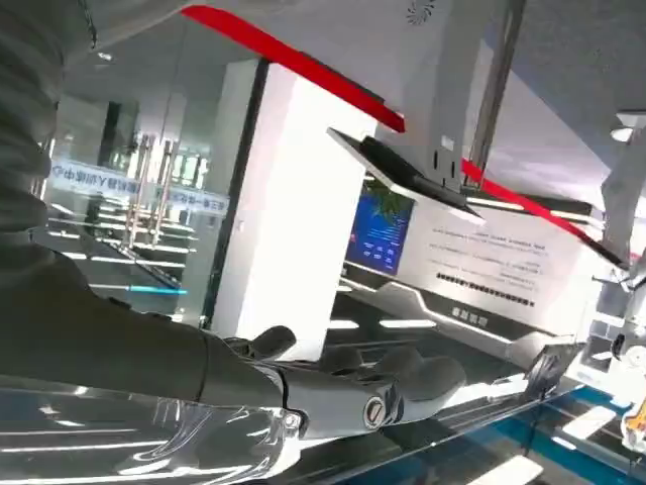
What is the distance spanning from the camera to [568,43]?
2.165 m

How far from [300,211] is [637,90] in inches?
89.98

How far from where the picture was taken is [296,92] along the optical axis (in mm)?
3169

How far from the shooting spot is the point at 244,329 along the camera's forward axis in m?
3.232

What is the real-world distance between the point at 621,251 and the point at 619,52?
4.078 ft

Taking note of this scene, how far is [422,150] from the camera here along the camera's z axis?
1.162 m

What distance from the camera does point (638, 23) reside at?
1.853m

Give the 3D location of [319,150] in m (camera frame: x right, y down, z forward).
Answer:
(-0.020, -0.705, 3.352)

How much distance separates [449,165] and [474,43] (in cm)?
36.4

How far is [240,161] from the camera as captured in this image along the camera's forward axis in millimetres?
3430

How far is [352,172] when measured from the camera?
3554mm

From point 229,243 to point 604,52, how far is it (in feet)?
8.744

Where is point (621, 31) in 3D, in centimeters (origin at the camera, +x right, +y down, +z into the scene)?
(137.9, -97.3, 194.0)

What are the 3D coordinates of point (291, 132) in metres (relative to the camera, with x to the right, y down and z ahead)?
(-0.225, -0.798, 3.204)

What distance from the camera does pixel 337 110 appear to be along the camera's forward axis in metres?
3.386

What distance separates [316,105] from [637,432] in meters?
2.740

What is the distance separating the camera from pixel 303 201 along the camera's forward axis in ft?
10.985
